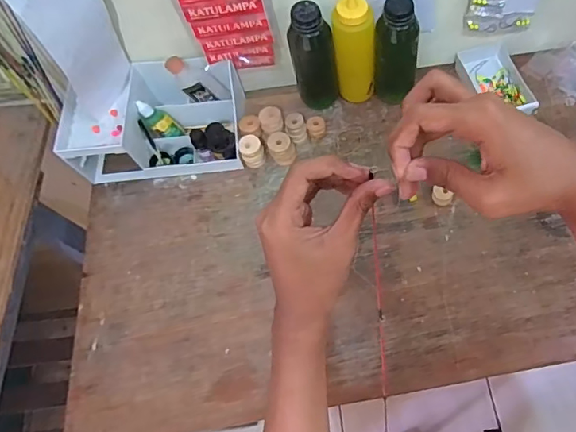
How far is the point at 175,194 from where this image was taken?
2.470 feet

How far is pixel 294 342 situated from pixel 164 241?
0.420 meters

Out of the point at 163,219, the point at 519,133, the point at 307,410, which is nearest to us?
the point at 519,133

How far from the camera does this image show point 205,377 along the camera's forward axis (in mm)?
647

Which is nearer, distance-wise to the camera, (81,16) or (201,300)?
(81,16)

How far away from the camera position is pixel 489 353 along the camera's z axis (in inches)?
23.75

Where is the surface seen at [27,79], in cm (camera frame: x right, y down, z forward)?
(-33.4, -18.3, 68.9)

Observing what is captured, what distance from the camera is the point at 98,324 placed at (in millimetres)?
696

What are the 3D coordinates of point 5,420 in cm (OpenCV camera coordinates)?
(-65.5, 48.0, 135.2)

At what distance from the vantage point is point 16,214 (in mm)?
687

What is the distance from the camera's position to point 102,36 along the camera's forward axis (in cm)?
63.5

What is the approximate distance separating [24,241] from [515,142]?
0.636 m

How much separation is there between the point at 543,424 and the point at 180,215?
3.610ft

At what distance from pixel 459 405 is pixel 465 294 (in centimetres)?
72.0

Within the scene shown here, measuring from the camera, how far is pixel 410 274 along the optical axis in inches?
25.69

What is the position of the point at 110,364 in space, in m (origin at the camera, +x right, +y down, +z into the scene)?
(-0.215, 0.184, 0.679)

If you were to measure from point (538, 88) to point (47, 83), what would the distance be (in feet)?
2.361

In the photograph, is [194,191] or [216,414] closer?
[216,414]

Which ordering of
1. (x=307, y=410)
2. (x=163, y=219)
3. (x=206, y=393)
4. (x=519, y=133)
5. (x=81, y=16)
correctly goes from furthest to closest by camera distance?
(x=163, y=219)
(x=206, y=393)
(x=81, y=16)
(x=307, y=410)
(x=519, y=133)

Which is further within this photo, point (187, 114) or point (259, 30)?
point (187, 114)

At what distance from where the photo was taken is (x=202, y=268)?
703 mm

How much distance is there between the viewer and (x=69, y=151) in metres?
0.711

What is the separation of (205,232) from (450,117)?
504 millimetres
